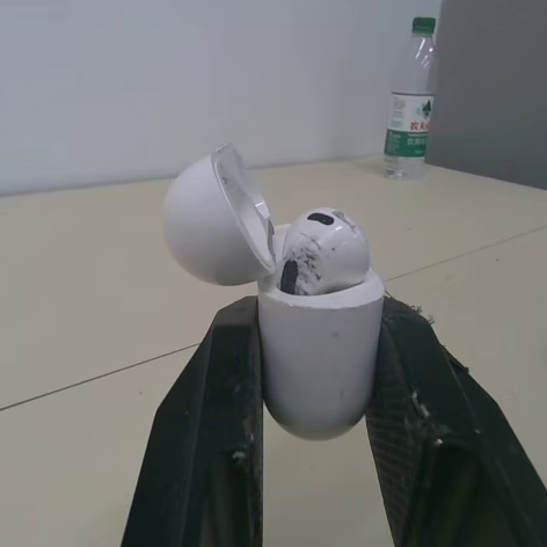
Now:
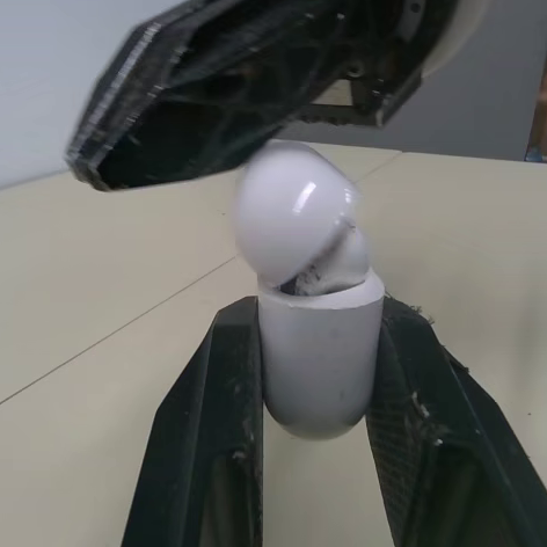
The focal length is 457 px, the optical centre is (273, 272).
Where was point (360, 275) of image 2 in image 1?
moved
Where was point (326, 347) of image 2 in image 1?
moved
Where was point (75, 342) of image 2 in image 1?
hidden
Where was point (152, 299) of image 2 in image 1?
hidden
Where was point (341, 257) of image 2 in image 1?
moved
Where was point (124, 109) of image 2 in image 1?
moved
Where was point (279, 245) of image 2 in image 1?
moved
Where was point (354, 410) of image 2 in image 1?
on the gripper
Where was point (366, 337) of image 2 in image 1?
on the gripper
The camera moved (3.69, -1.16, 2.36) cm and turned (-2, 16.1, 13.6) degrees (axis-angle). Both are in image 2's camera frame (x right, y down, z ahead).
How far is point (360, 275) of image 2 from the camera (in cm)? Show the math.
Same point in image 1: it moved, so can't triangulate
Depth ~ 7.0 cm
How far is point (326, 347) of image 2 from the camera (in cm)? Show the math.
Same point in image 1: it moved, so can't triangulate
Depth ~ 7.0 cm
